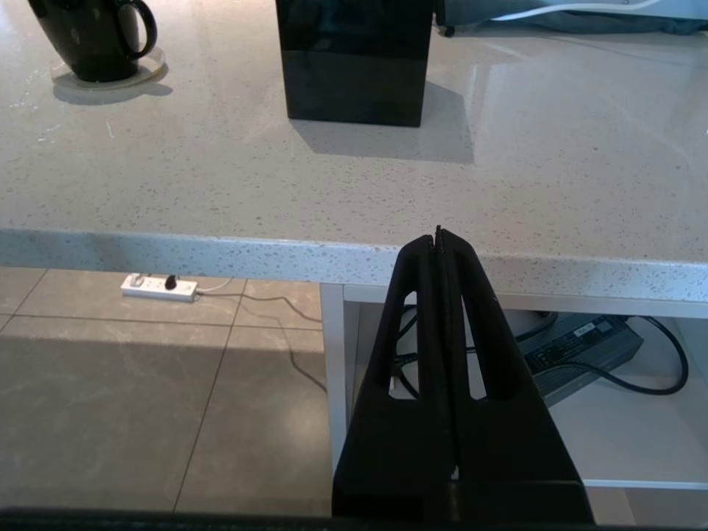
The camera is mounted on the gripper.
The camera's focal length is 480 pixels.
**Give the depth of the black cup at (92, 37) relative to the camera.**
roughly 486 millimetres

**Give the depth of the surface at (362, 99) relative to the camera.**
roughly 440 millimetres

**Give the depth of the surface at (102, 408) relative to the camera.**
roughly 1226 millimetres

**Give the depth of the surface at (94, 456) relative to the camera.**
roughly 1148 millimetres

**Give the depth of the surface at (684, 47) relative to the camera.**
roughly 630 millimetres

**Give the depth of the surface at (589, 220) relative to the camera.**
roughly 354 millimetres

